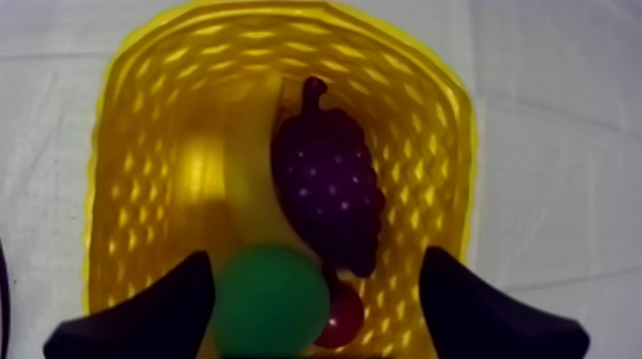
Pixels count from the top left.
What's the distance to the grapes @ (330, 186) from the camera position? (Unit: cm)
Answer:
about 22.0 centimeters
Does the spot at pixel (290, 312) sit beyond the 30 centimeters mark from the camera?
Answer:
no
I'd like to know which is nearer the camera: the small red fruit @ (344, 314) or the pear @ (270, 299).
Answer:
the pear
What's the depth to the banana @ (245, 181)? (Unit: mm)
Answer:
about 225 millimeters
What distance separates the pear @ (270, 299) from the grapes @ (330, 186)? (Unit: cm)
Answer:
about 7.5 centimeters
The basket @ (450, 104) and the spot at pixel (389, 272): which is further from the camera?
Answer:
the spot at pixel (389, 272)
